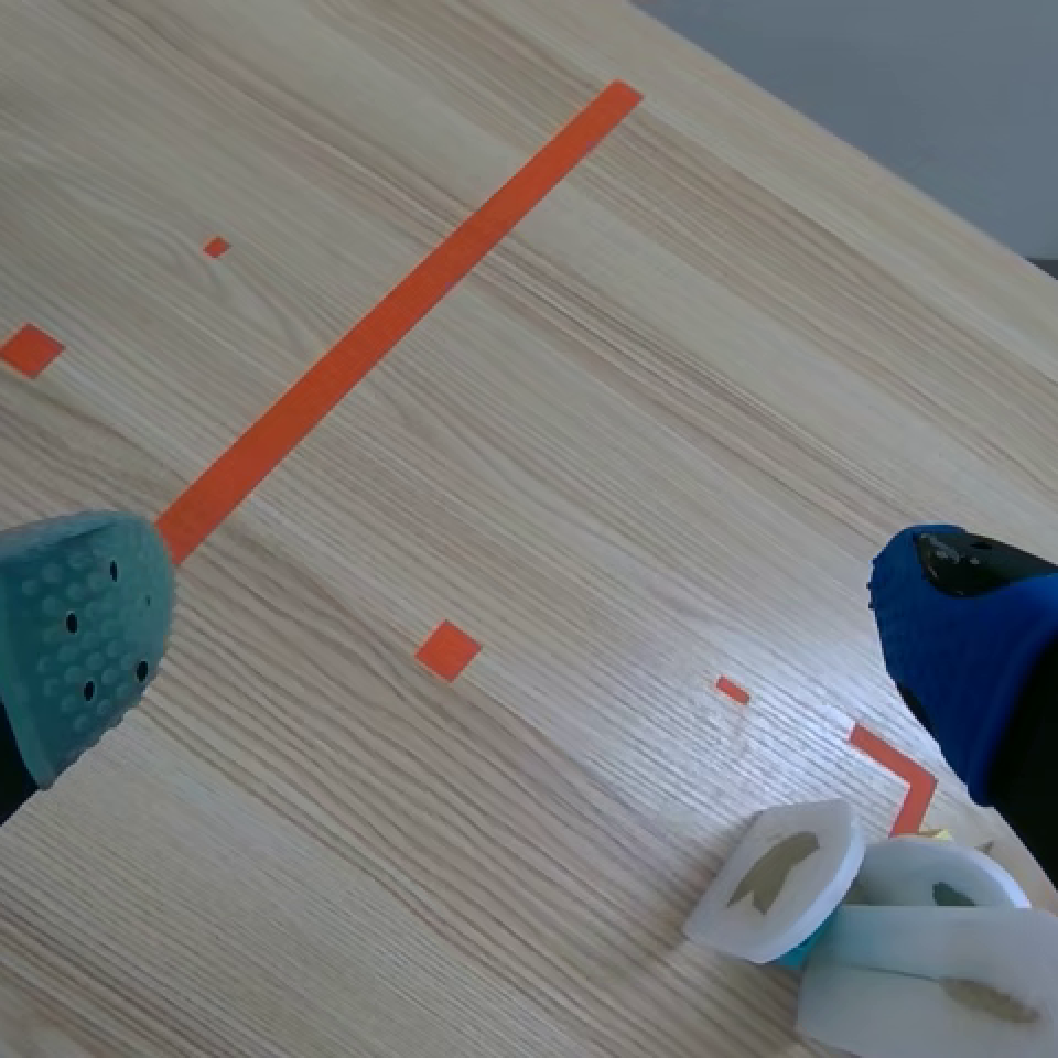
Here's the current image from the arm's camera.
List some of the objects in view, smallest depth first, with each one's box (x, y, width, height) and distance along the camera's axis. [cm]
white plastic container: [683, 800, 181, 163]; 29.0 cm
white plastic container: [855, 835, 174, 73]; 31.6 cm

